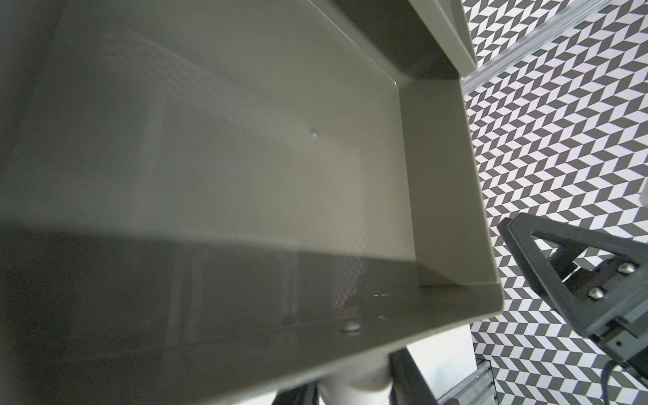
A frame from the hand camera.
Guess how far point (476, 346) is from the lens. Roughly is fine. 61 centimeters
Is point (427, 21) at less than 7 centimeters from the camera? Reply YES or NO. NO
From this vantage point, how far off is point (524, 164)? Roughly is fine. 58 centimeters
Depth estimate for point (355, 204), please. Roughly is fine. 13 centimeters
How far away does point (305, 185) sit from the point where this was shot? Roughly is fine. 11 centimeters
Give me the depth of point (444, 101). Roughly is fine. 16 centimeters
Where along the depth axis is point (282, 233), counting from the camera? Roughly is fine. 9 centimeters
